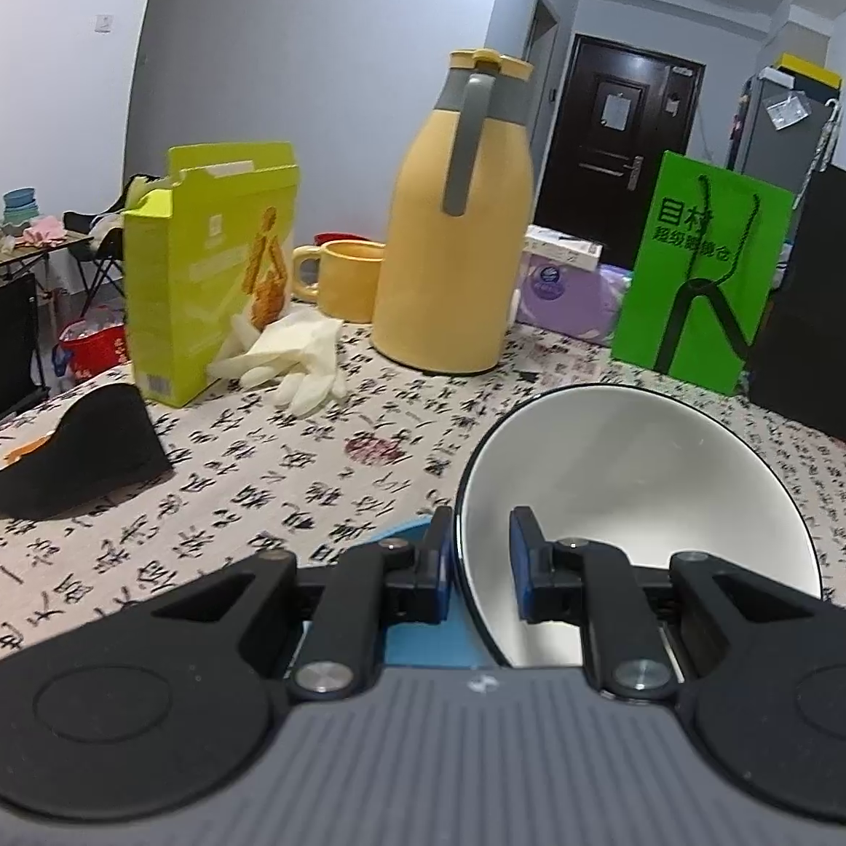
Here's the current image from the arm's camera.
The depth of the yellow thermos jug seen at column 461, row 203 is 18.5 inches.
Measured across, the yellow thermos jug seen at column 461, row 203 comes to 5.4 inches.
